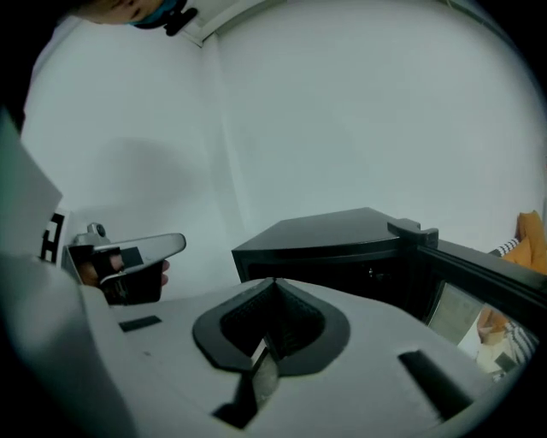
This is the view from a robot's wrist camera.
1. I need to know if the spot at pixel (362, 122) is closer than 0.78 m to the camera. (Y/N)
Y.
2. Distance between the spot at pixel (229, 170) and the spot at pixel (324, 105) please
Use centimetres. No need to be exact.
55 cm.
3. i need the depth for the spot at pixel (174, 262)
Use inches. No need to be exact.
17 in.
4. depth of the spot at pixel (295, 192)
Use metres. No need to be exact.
0.55 m.
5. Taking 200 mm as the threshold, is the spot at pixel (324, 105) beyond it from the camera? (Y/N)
Y.
